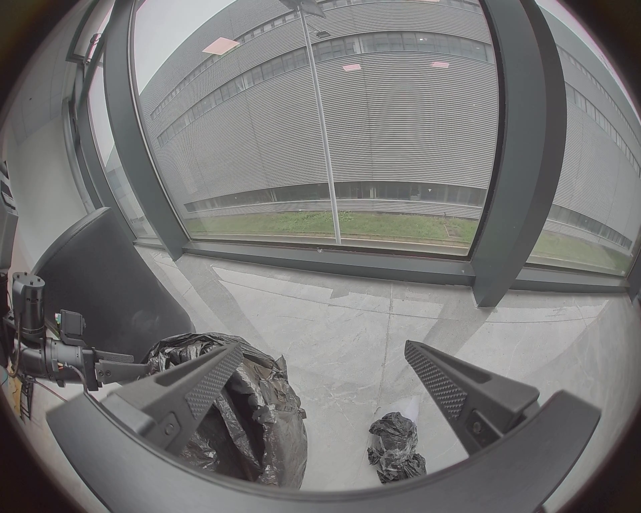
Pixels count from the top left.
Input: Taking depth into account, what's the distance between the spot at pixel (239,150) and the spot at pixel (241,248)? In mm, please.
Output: 409 mm
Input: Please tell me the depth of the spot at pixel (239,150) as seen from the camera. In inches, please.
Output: 19.8 in
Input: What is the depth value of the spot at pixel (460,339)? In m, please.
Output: 0.332 m
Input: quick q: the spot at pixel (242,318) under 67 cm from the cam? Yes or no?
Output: Yes
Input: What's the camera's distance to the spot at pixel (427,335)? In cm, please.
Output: 36.5 cm
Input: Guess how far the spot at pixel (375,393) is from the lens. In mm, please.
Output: 293 mm
